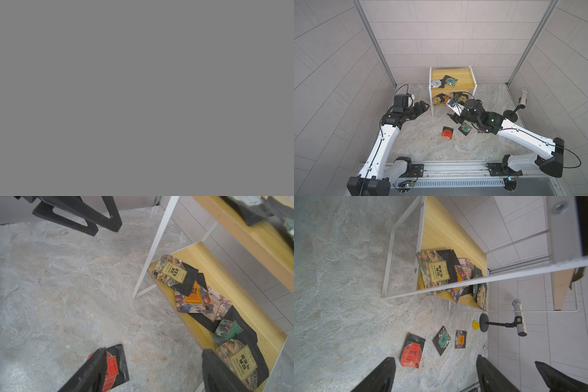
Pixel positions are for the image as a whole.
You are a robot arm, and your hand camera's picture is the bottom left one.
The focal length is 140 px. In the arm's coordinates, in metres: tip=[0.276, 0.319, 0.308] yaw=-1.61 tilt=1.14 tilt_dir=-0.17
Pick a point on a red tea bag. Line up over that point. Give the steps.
Red tea bag: at (117, 365)
Where the gripper would land: (119, 379)
Offset right in the image ~ -0.010 m
Offset up in the image ~ 0.027 m
Image right, in the arm's axes = (cos(yaw), sin(yaw)) = (cos(-1.61), sin(-1.61)) = (-0.039, -0.999)
Image up, in the arm's axes = (-sin(yaw), cos(yaw)) = (0.999, -0.039)
Move = offset right * image right + offset up * image up = -0.010 * (-0.039, -0.999) + 0.027 * (0.999, -0.039) = (0.027, 0.009) m
Target = tip + move = (0.276, 0.319) + (0.027, 0.009) = (0.303, 0.328) m
Length of the move = sqrt(0.027**2 + 0.009**2) = 0.028 m
Lined up before the move (within 0.02 m)? 0.028 >= 0.02, so no
